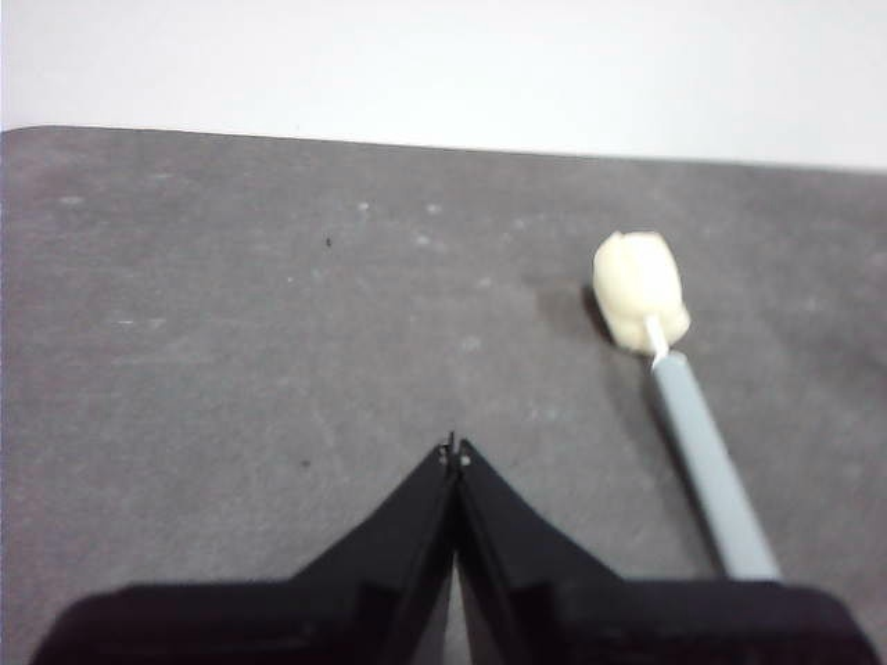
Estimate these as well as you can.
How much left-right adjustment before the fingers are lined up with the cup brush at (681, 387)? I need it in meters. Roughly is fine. right 0.12 meters
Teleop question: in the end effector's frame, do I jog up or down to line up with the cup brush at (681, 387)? down
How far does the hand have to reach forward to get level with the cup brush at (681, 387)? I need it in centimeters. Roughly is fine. 19 centimeters
